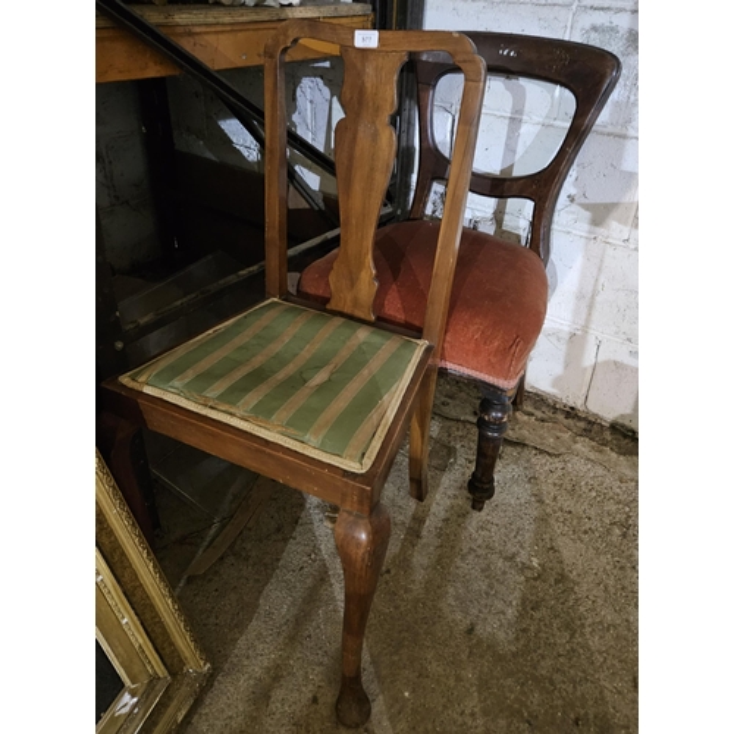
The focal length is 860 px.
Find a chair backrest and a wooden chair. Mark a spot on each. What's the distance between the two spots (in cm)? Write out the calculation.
Chair backrest: pixel (367, 156), depth ≈ 130.5 cm
Wooden chair: pixel (323, 355), depth ≈ 130.6 cm
Difference across the image ≈ 31.2 cm
Depth difference = 130.6 − 130.5 = 0.1 cm
Distance = √(difference across the image² + depth difference²) = √(31.2² + 0.1²) = 31.2 cm
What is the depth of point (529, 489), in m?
1.763
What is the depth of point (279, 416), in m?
1.180
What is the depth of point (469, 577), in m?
1.550
